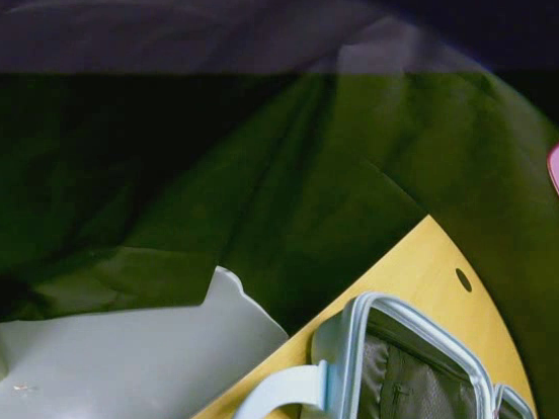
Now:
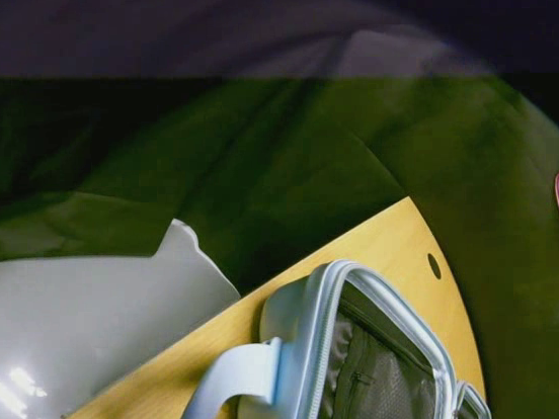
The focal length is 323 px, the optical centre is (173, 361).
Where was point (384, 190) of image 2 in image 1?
[406, 213]
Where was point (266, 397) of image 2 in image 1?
[319, 407]
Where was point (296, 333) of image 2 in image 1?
[338, 355]
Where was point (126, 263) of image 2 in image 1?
[176, 313]
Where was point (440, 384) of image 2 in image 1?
[477, 389]
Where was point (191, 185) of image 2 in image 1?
[230, 230]
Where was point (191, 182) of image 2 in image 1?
[229, 227]
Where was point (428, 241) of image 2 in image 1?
[455, 256]
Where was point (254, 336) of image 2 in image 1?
[306, 363]
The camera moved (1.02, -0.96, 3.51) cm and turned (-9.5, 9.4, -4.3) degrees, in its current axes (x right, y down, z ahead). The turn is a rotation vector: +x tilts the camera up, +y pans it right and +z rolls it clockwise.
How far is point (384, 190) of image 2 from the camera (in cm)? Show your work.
Match in image 1: (406, 213)
Lens distortion: too large to triangulate
Estimated depth ≈ 52.6 cm
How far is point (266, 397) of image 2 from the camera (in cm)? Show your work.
Match in image 1: (319, 407)
Lens distortion: too large to triangulate
Estimated depth ≈ 14.3 cm
